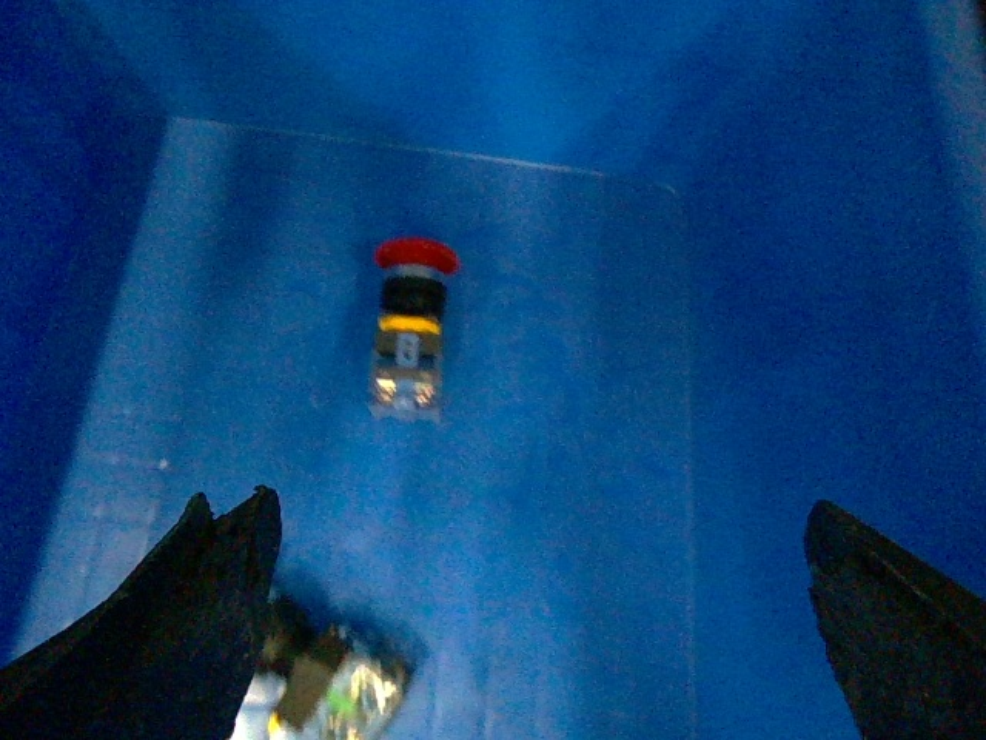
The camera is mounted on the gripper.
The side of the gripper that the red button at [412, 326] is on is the left.
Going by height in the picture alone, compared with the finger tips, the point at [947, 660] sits lower.
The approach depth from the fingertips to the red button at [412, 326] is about 18 centimetres.
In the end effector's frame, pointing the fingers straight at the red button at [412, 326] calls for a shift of 5 centimetres to the left and 5 centimetres down.
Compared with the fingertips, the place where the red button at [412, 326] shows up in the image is higher.
